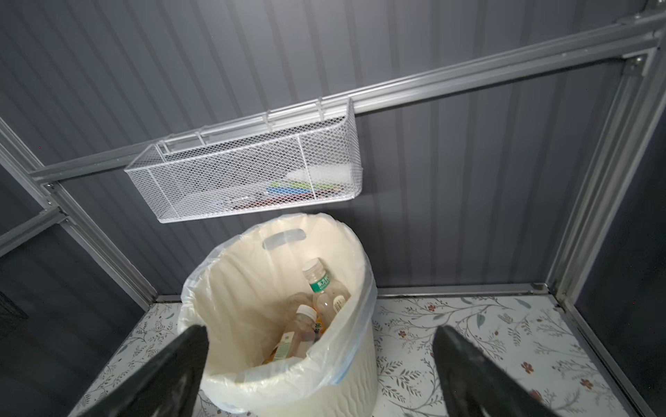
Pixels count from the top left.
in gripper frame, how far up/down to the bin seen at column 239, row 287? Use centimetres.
down: 23.5

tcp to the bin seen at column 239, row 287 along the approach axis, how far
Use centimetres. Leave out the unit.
25.8

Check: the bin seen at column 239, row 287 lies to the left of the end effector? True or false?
True

